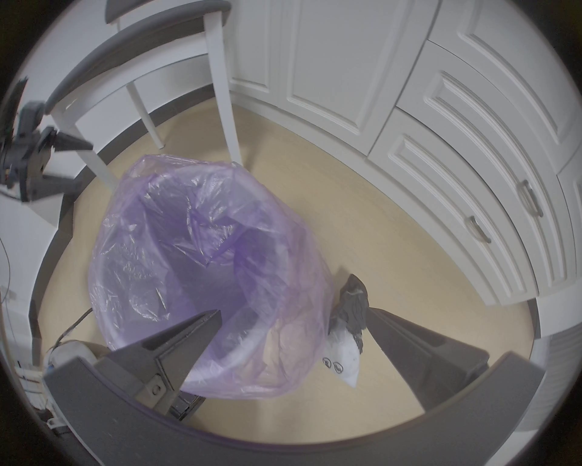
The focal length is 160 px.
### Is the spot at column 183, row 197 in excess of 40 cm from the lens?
No

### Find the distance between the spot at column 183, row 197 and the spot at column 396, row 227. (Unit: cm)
Approximately 53.9 cm

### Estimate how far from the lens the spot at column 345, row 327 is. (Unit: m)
Approximately 0.261 m

